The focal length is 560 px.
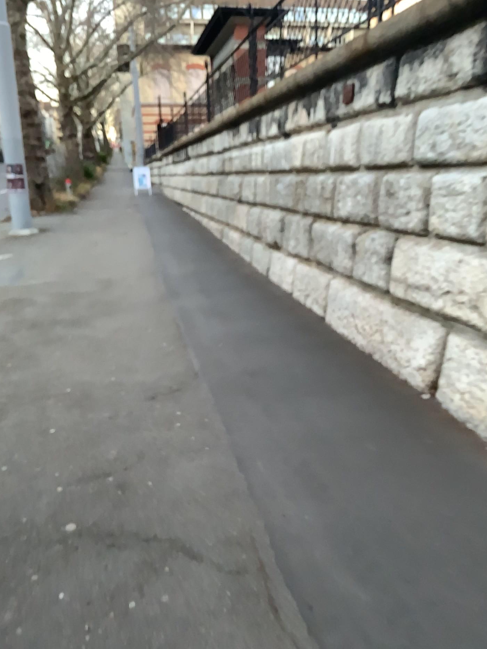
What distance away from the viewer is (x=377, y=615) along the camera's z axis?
6.11ft

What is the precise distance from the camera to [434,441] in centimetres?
293

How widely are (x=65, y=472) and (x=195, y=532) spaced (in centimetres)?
81

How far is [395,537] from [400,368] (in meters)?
1.80

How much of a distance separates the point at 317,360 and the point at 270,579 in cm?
227

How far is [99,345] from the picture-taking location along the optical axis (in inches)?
183

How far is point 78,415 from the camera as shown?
11.0 feet

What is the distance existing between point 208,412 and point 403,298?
1.63 m

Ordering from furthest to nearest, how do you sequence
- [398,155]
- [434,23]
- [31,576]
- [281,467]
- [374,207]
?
1. [374,207]
2. [398,155]
3. [434,23]
4. [281,467]
5. [31,576]

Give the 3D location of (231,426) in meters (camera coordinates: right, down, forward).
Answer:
(-0.07, 0.57, 3.16)

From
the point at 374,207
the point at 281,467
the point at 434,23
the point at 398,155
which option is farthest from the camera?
the point at 374,207

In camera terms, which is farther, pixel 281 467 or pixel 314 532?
pixel 281 467

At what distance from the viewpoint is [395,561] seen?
209cm

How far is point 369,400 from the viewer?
3469mm

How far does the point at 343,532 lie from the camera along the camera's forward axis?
2253 mm

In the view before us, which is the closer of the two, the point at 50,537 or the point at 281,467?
the point at 50,537

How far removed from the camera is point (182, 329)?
16.2 ft

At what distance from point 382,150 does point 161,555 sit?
132 inches

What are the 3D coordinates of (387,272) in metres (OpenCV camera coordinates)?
(1.08, -0.39, 4.17)

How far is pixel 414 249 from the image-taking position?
3800mm

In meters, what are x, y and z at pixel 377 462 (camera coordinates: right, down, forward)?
(0.66, 0.67, 2.75)

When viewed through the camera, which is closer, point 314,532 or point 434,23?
point 314,532

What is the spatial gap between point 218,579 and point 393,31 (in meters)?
3.87
